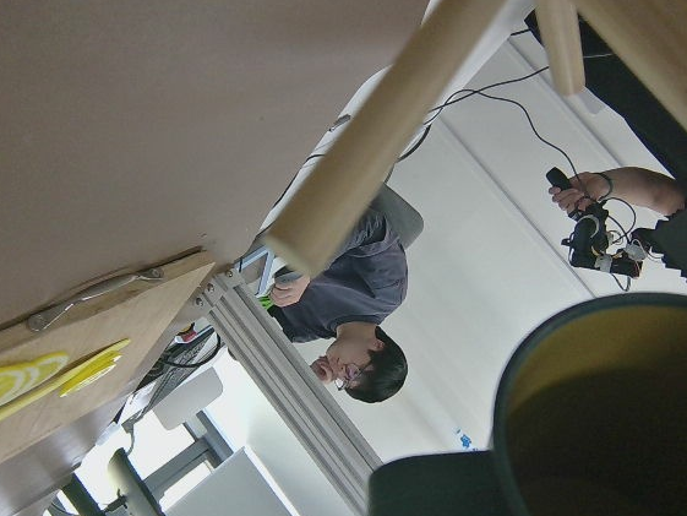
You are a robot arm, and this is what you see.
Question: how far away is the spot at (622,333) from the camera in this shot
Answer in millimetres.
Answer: 144 millimetres or so.

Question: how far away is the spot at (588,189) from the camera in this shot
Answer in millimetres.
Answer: 1236 millimetres or so.

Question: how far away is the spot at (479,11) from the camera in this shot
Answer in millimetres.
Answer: 102 millimetres or so.

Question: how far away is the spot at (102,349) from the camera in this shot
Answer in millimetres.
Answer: 536 millimetres or so.

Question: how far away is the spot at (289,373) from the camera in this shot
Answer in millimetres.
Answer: 613 millimetres or so.

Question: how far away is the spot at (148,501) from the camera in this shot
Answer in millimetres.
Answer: 1106 millimetres or so.

